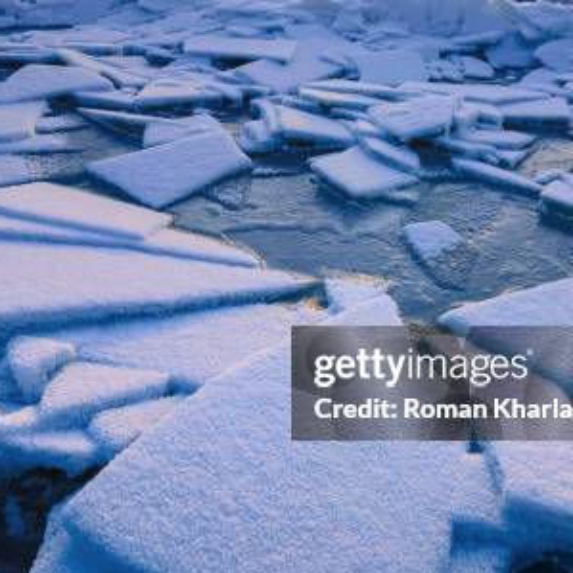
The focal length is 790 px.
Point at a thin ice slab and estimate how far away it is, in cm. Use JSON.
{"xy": [173, 169], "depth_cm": 309.2}
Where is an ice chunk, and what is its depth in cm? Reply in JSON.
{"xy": [286, 539], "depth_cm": 145.4}
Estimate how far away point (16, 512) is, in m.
1.633
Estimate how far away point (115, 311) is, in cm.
209.1
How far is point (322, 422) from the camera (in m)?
1.713
